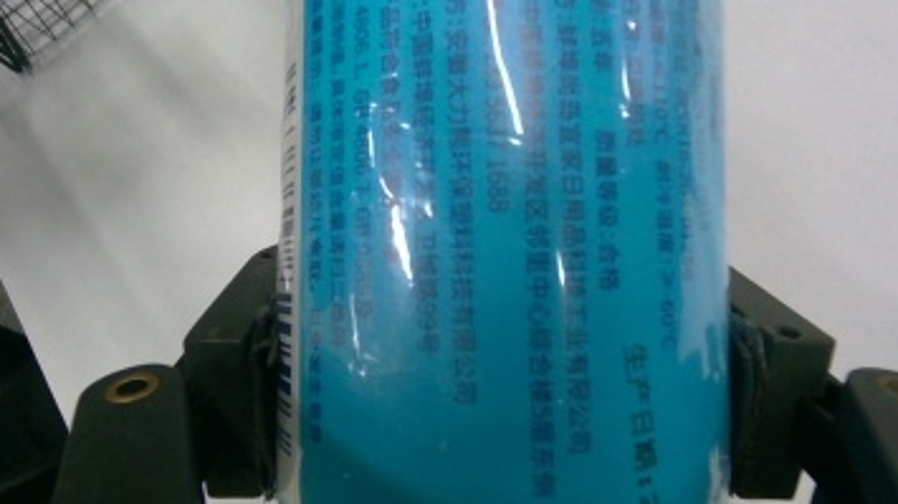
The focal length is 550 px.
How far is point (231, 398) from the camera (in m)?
0.070
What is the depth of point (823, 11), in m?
0.190
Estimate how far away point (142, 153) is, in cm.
24.7
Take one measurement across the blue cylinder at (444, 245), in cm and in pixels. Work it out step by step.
Real span: about 5.4 cm
Edge pixels: (279, 245), (724, 245)
Span in the image = 724 - 279 = 445 px
